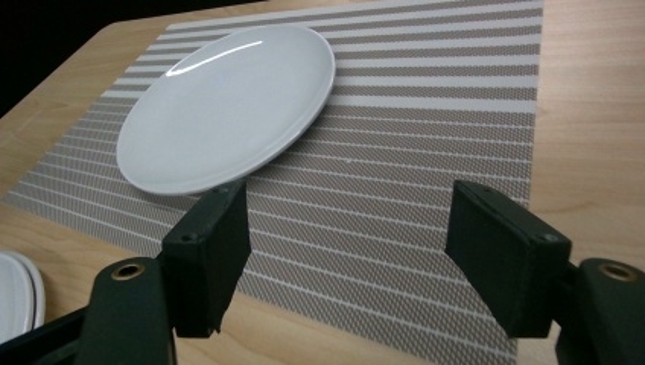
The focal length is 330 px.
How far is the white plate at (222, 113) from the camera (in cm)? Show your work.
Real size ≈ 19.5 cm
Opposite edges: (123, 174), (329, 45)
Size in the image = √((329 − 123)² + (174 − 45)²) = 243 px
Distance = focal length × real size / size in the image = 330 × 19.5 / 243 = 26.5 cm
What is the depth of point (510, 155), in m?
0.19
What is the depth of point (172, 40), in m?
0.43
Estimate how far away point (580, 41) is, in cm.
21.9
